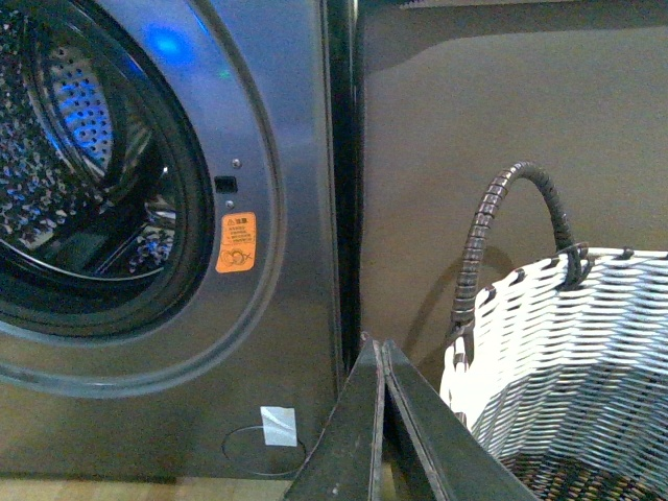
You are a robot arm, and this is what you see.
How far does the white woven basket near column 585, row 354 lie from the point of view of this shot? 0.351 metres
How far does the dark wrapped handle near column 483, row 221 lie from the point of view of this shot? 0.224 metres
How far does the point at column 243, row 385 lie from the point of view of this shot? 0.448 metres
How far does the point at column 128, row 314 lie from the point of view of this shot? 0.431 metres
